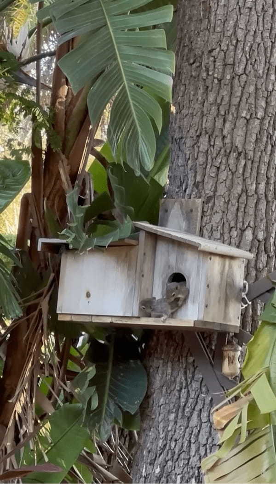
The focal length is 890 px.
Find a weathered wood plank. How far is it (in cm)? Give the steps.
Pixel: (146, 322)
Endpoints: (58, 318), (235, 328)
Size in the image = √((235 - 58)² + (328 - 318)²) = 177 px
Real size ≈ 51.9 cm
Depth = focal length · real size / size in the image = 890 · 51.9 / 177 = 261.0 cm
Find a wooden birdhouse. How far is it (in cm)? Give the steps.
Pixel: (149, 277)
Endpoints: (59, 283), (242, 278)
Size in the image = √((242 - 59)² + (283 - 278)²) = 183 px
Real size ≈ 54.3 cm
Depth = focal length · real size / size in the image = 890 · 54.3 / 183 = 264.1 cm
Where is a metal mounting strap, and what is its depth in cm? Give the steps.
Pixel: (206, 366)
Endpoints: (188, 331), (221, 401)
Size in the image = √((221 - 188)² + (401 - 331)²) = 77 px
Real size ≈ 23.4 cm
Depth = focal length · real size / size in the image = 890 · 23.4 / 77 = 270.5 cm
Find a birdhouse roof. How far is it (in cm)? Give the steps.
Pixel: (195, 241)
Endpoints: (134, 223), (251, 257)
Size in the image = √((251 - 134)² + (257 - 223)²) = 122 px
Real size ≈ 35.2 cm
Depth = focal length · real size / size in the image = 890 · 35.2 / 122 = 256.8 cm
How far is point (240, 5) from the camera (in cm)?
285.8
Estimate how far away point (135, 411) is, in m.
2.835
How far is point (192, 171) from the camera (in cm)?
285.7
